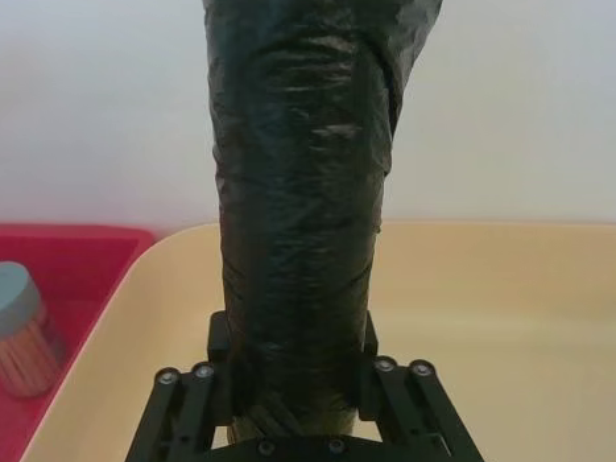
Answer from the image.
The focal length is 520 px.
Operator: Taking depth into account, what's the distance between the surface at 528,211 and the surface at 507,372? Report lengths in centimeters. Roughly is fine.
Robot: Approx. 10 cm.
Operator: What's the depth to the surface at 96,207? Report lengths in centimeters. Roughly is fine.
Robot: Approx. 38 cm.
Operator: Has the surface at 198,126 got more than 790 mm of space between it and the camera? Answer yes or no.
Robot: No.
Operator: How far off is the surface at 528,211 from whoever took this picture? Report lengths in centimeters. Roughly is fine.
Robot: Approx. 34 cm.
